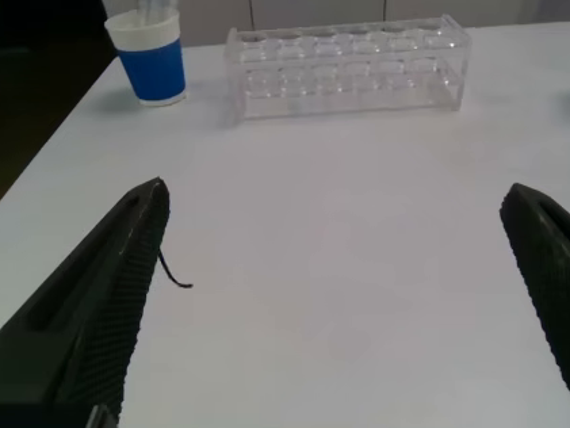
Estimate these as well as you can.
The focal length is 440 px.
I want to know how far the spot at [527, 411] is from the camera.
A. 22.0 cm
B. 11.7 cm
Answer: A
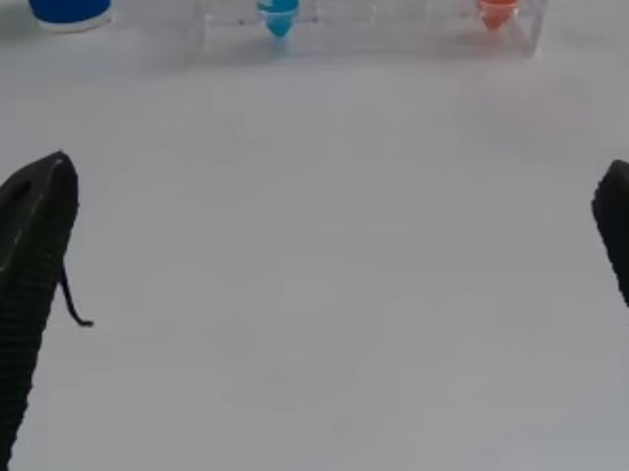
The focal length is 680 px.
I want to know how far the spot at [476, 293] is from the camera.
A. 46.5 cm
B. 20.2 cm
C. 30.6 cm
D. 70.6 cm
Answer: C
